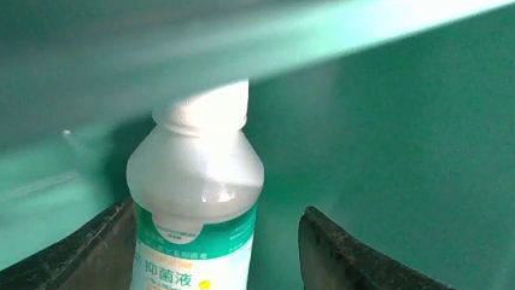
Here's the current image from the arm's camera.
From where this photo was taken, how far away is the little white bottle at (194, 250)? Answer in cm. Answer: 15.0 cm
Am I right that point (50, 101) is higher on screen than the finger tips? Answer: yes
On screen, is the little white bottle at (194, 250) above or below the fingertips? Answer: below
